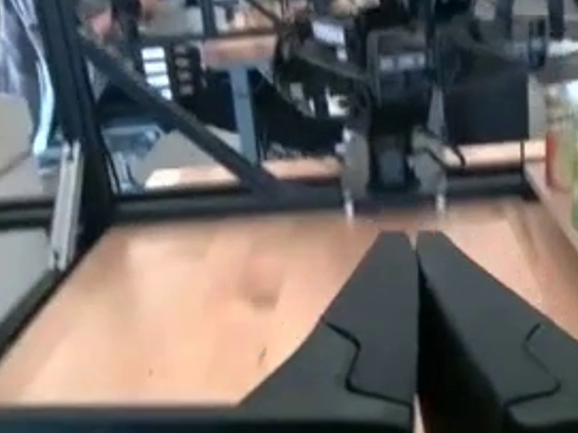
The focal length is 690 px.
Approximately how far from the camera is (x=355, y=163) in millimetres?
857

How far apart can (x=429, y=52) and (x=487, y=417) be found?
57.7 cm

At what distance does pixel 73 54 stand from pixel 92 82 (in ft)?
0.15

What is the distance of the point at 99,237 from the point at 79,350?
25.6 cm

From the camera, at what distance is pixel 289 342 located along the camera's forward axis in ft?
1.94

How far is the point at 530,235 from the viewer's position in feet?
2.31

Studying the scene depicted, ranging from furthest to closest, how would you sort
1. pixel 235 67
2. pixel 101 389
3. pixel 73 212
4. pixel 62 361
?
pixel 235 67
pixel 73 212
pixel 62 361
pixel 101 389

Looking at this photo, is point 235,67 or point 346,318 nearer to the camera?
point 346,318

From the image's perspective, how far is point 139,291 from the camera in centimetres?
70.8

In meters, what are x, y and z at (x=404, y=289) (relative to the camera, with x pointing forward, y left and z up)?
(0.084, -0.014, -0.009)

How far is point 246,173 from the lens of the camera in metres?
0.84

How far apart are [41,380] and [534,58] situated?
0.53 meters

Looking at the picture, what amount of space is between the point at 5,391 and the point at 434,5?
1.642 feet

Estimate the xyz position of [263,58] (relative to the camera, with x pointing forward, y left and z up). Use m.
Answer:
(2.094, 0.074, 0.485)

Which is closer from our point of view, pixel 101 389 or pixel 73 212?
pixel 101 389

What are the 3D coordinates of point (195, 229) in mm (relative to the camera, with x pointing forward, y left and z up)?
(833, 108, -13)

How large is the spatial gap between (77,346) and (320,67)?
0.46 meters

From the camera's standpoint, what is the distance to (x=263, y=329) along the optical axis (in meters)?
0.61

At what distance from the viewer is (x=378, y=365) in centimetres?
6.6

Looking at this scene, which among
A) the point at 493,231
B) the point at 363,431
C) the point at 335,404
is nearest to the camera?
the point at 363,431

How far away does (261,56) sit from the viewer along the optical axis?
208.9 cm

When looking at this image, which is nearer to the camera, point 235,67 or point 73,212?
point 73,212

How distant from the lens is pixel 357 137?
875 mm
